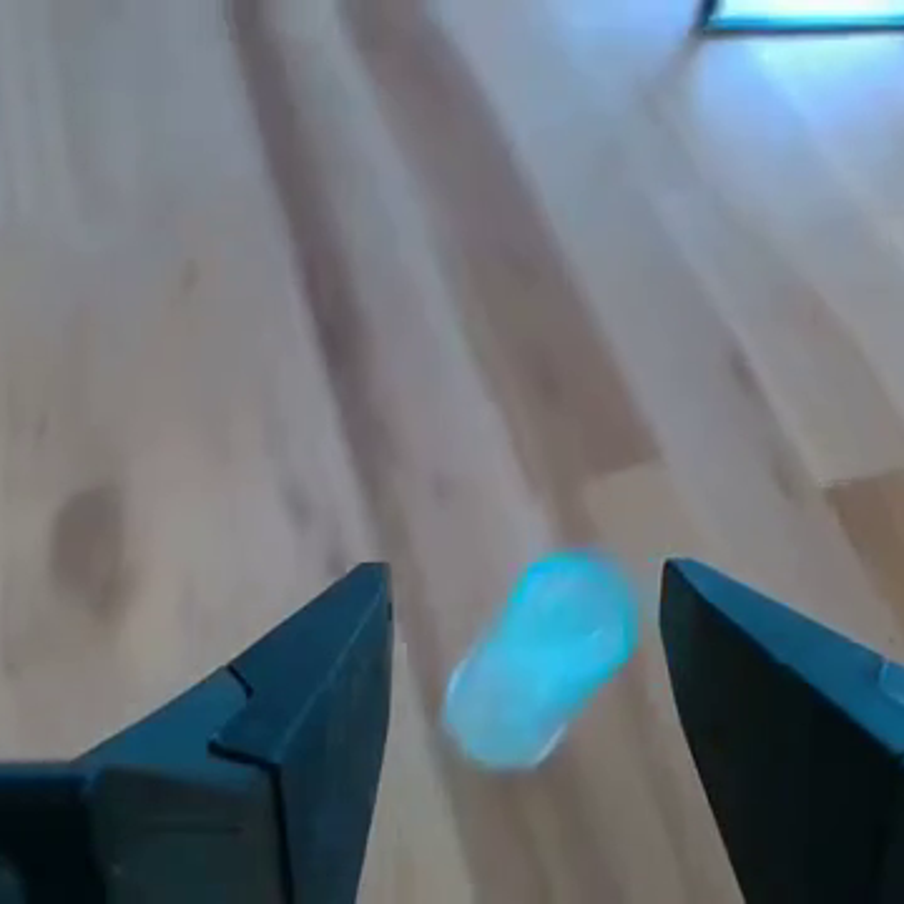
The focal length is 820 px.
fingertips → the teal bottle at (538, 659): 3.1 centimetres.
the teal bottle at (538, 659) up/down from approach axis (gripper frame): Down by 2.4 centimetres.
